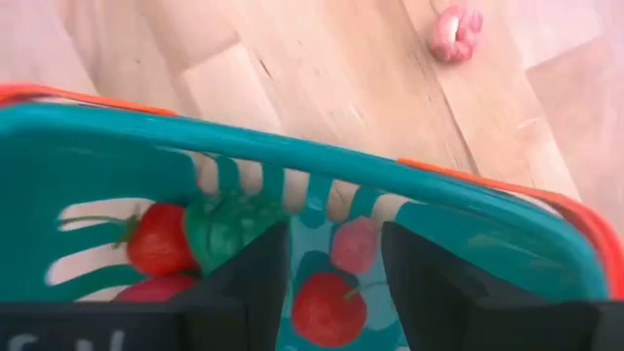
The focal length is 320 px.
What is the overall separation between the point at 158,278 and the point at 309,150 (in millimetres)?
131

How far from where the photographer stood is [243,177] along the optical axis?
0.610 ft

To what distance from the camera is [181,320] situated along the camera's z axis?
1.34 inches

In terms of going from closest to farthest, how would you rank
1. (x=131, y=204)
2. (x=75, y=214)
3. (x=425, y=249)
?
1. (x=425, y=249)
2. (x=75, y=214)
3. (x=131, y=204)

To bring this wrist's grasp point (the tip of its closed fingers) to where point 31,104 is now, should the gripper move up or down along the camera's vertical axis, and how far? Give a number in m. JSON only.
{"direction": "up", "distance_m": 0.040}

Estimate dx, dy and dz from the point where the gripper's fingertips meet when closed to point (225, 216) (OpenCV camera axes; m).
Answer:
(-0.051, 0.001, 0.042)

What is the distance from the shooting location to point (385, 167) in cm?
8.3

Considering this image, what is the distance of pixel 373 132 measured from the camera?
183 mm

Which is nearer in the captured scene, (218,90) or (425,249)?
(425,249)

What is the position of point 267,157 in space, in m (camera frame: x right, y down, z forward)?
(-0.011, -0.005, 0.085)

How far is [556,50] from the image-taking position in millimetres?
176

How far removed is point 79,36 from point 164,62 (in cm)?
5.5

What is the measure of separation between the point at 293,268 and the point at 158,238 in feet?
0.25

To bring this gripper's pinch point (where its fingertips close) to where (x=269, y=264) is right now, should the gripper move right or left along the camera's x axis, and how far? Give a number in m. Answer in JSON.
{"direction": "left", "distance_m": 0.020}

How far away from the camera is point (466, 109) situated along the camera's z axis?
0.591 feet

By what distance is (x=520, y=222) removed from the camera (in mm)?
88

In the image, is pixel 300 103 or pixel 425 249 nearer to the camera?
pixel 425 249

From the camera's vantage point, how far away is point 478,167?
18.2 centimetres

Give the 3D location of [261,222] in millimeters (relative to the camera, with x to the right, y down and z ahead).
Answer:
(-24, 22, 154)

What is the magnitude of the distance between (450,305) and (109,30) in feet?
0.74

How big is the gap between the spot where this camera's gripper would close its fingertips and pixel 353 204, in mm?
78

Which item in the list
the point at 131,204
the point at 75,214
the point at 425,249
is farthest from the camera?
the point at 131,204

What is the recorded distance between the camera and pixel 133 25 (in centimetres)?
18.6

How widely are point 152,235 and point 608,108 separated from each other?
26.1 cm

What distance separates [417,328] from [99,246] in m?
0.17

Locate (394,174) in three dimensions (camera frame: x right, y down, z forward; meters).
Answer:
(0.022, -0.001, 0.083)

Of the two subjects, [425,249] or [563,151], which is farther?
[563,151]
